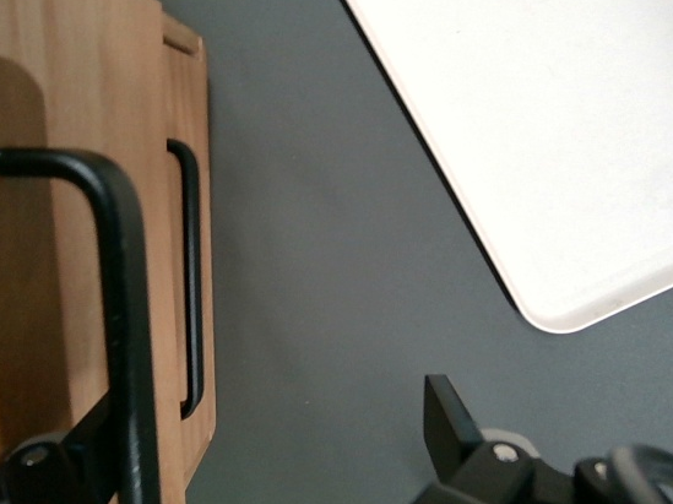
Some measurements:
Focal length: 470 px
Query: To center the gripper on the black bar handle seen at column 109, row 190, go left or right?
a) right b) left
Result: b
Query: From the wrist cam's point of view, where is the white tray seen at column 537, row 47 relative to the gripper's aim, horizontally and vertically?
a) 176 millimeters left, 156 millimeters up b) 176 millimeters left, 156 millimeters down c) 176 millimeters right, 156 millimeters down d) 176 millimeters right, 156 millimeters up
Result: d
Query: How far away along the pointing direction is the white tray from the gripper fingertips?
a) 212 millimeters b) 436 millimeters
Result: a
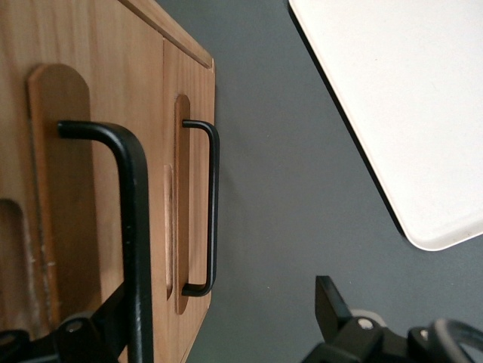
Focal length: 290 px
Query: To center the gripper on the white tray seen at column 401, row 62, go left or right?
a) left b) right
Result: b
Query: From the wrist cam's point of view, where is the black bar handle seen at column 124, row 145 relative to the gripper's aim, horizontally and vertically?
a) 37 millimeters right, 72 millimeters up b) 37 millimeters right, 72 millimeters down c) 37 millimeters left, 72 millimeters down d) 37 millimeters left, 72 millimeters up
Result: d
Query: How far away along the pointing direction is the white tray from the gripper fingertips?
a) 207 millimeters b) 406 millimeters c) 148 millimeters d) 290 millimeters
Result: a
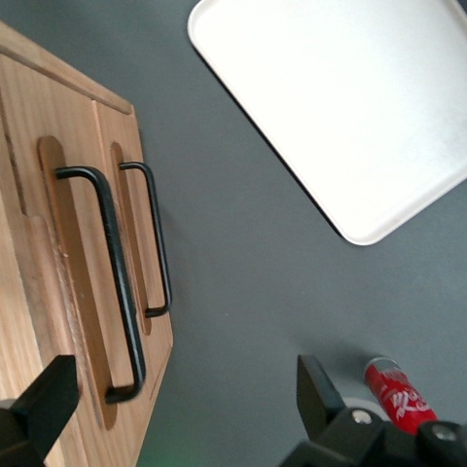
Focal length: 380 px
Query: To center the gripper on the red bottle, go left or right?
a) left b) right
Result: b
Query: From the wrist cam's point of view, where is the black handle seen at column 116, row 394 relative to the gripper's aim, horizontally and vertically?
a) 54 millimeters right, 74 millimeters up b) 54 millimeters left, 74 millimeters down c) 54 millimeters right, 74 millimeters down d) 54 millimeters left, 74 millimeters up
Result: b
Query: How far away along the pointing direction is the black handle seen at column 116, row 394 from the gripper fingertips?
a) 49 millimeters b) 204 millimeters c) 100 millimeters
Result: c
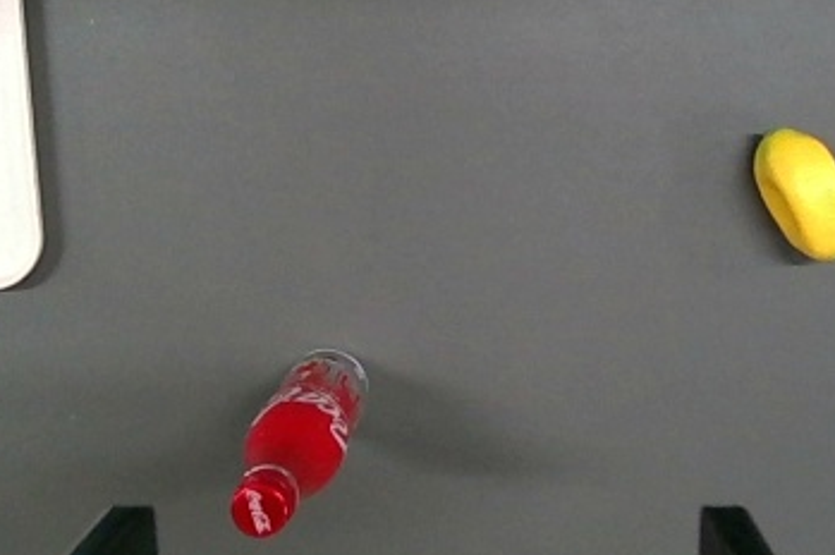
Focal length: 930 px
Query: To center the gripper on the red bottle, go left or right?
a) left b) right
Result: a
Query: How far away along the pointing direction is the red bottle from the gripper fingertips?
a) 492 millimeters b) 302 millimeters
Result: b
